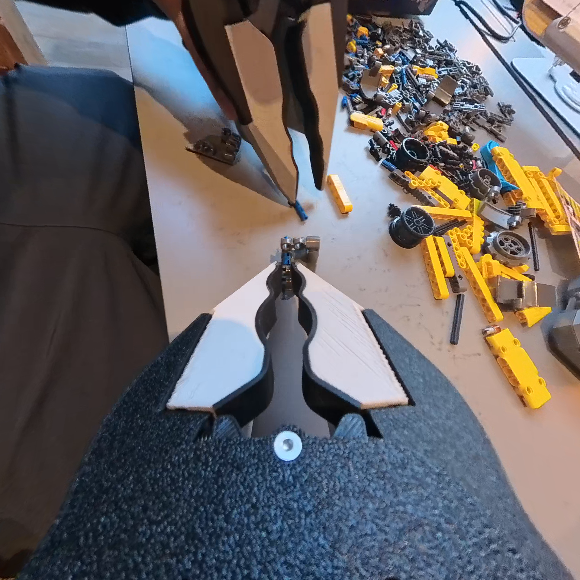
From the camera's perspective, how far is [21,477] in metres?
0.17

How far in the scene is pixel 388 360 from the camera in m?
0.08

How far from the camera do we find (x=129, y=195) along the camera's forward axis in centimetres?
27.3

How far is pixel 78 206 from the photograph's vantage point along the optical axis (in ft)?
0.79

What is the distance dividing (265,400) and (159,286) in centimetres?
23.7

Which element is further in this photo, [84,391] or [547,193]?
[547,193]

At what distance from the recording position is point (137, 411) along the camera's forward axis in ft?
0.20

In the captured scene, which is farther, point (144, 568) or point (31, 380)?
point (31, 380)

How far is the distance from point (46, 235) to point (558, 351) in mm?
469

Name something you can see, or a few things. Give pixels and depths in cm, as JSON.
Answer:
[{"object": "yellow beam", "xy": [338, 193], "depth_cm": 21.0}, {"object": "small grey connector assembly", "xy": [300, 248], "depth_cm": 15.3}, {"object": "blue pin", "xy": [301, 210], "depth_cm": 19.8}]

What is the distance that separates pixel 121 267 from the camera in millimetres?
243

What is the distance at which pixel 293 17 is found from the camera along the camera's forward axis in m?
0.14

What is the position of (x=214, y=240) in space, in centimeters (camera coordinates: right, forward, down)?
(-5.4, 17.4, -3.5)

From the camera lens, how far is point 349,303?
0.10m

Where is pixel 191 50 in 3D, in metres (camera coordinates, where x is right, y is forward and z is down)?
(-0.056, 0.138, -0.136)

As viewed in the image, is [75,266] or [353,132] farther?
[353,132]

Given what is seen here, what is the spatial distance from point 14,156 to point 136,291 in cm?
17.0

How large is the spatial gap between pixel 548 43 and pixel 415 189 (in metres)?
0.37
